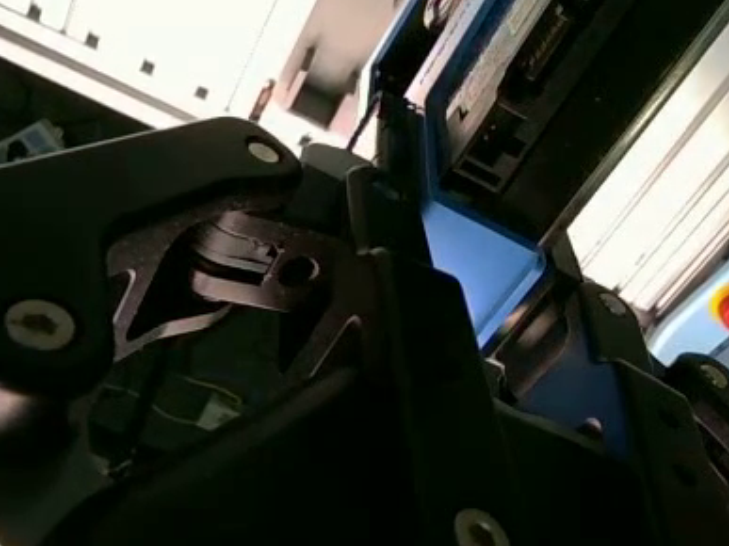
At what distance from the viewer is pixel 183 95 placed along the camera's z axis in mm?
524

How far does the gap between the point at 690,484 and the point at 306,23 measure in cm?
44.5

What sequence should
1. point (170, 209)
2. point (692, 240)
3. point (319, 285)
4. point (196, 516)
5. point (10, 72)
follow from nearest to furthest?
1. point (196, 516)
2. point (170, 209)
3. point (319, 285)
4. point (692, 240)
5. point (10, 72)

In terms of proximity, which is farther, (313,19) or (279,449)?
(313,19)

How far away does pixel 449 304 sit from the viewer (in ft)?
0.31

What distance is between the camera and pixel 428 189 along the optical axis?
0.432ft

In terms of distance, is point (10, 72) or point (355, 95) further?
point (10, 72)

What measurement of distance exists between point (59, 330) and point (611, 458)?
6.6 centimetres

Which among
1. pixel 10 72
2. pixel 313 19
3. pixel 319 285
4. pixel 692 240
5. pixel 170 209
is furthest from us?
pixel 10 72

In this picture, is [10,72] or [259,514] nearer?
[259,514]

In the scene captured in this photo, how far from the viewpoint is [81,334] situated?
71 mm

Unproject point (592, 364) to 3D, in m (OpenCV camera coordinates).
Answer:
(0.034, 0.014, 0.112)

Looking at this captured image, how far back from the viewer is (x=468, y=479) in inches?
2.90

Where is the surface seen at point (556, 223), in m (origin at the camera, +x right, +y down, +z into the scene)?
(0.035, -0.009, 0.133)

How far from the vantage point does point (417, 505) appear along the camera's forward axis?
0.07 meters

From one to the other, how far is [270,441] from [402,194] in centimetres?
5.4

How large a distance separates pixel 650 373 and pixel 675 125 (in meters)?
0.46

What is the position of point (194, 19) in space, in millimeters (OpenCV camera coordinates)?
(-113, -169, 493)

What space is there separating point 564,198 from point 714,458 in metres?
0.05

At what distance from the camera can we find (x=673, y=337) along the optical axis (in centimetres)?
58.0

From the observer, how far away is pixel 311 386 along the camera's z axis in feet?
0.28

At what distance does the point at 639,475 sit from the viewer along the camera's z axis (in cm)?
8.8

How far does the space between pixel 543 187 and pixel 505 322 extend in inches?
1.01
